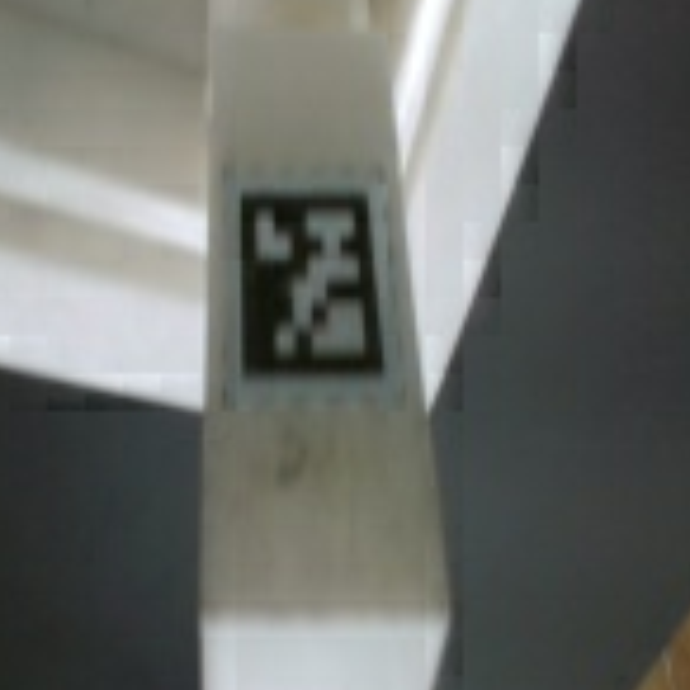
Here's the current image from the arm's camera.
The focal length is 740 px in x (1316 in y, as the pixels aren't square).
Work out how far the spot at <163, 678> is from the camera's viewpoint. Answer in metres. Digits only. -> 0.29
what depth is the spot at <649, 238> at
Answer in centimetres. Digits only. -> 22
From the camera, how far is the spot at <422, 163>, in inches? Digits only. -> 6
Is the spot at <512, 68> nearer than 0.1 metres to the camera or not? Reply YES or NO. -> NO.
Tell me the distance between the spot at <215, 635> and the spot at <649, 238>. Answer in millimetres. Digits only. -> 165
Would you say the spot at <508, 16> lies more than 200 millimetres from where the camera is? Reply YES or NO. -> NO.
